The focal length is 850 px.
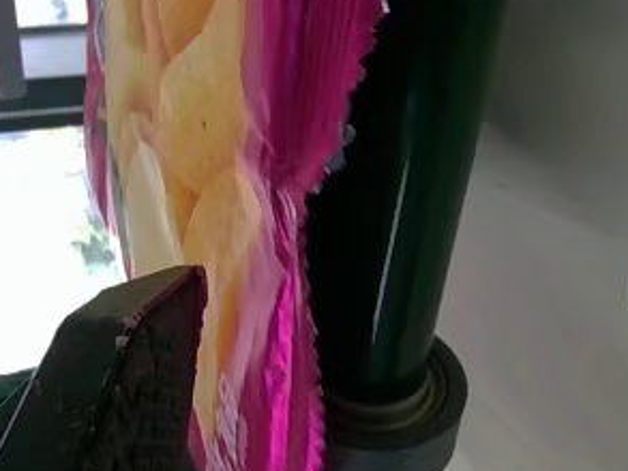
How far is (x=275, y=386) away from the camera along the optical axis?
0.11 m

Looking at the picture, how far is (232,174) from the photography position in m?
0.11

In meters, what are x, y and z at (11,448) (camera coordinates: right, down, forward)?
(-0.023, 0.016, 0.065)

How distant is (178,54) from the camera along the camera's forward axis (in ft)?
0.45

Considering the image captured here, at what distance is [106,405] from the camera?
0.07m

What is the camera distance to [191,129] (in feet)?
0.43

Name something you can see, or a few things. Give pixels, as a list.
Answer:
- dark-green conveyor (393, 170)

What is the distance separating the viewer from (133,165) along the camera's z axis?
0.17 m

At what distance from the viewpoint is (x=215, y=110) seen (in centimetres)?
11.8

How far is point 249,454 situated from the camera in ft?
0.40

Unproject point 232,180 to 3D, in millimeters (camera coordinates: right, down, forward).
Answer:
(-11, -7, 111)
